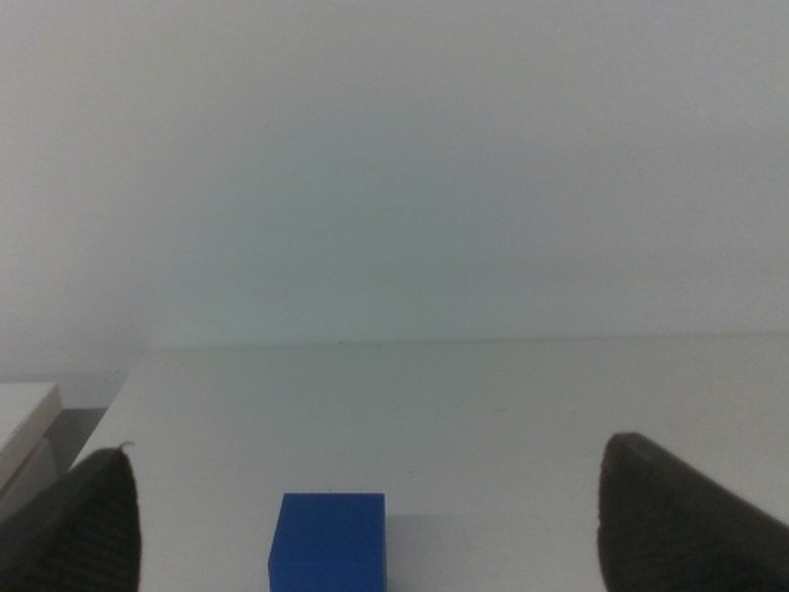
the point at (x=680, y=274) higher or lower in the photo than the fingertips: Higher.
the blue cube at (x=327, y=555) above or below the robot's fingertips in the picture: Below.
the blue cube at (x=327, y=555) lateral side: Left.
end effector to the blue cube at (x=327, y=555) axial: 0.177 m.
